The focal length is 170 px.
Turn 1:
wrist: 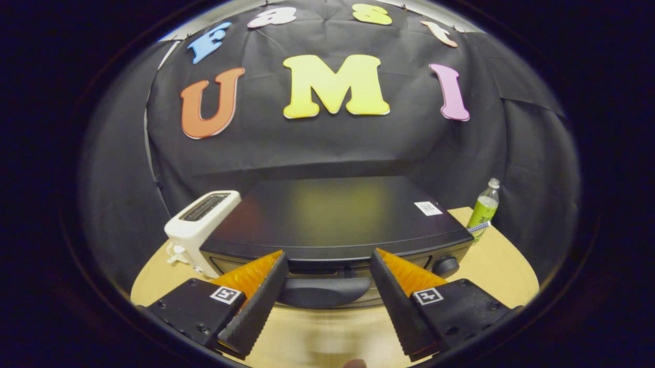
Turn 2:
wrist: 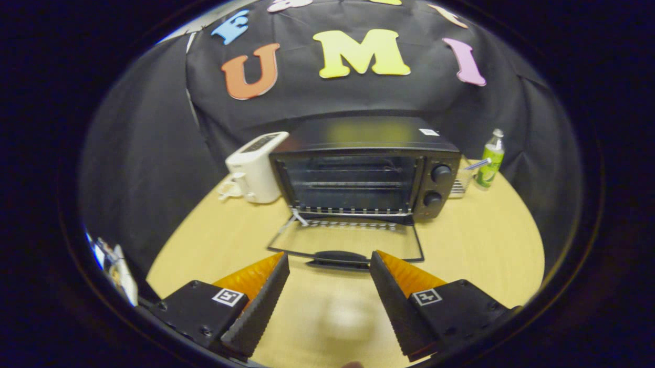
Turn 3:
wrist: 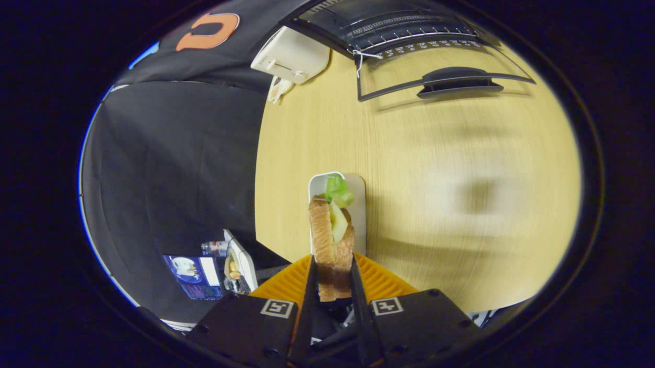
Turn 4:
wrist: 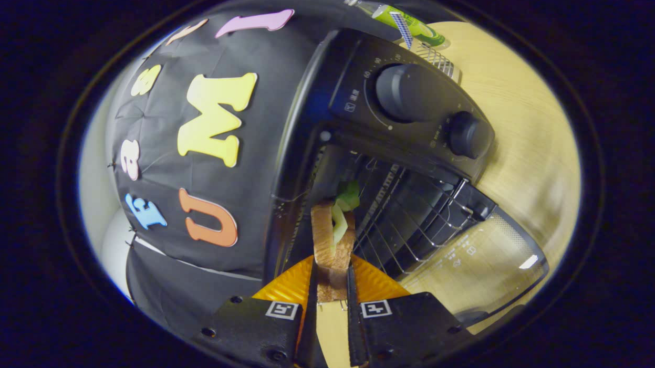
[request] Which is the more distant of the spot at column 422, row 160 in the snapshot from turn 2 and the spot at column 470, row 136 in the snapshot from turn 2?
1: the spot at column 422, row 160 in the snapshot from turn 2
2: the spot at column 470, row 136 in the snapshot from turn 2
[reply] 2: the spot at column 470, row 136 in the snapshot from turn 2
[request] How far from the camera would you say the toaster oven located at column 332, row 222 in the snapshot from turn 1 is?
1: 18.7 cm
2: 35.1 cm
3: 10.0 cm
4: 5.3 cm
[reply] 1: 18.7 cm
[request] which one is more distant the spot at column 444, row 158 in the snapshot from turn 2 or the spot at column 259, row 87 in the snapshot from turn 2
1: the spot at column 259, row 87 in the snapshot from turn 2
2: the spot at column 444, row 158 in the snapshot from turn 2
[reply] 1: the spot at column 259, row 87 in the snapshot from turn 2
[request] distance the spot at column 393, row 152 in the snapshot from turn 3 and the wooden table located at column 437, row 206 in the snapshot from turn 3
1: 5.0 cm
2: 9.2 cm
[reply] 2: 9.2 cm
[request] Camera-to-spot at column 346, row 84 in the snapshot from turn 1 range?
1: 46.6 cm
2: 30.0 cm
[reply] 1: 46.6 cm
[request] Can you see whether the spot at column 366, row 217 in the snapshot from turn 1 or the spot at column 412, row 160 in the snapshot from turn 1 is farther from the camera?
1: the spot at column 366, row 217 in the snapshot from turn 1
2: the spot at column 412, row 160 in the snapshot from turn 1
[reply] 2: the spot at column 412, row 160 in the snapshot from turn 1
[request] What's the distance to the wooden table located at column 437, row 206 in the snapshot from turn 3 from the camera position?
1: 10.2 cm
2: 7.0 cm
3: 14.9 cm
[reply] 3: 14.9 cm
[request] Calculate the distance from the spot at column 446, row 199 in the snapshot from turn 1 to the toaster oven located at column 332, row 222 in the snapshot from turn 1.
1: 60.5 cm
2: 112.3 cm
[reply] 1: 60.5 cm
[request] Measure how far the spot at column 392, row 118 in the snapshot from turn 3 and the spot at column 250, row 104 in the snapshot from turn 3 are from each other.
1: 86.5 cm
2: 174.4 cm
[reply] 1: 86.5 cm
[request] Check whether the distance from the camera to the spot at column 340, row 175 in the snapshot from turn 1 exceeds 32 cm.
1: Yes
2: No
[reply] 1: Yes
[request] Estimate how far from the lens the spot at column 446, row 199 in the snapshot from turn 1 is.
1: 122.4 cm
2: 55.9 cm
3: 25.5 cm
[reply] 2: 55.9 cm
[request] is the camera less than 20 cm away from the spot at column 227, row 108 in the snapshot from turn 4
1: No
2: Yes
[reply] 1: No
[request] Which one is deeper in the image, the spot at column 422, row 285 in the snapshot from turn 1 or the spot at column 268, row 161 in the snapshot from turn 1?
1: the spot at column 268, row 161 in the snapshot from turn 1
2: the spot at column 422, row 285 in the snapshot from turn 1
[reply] 1: the spot at column 268, row 161 in the snapshot from turn 1
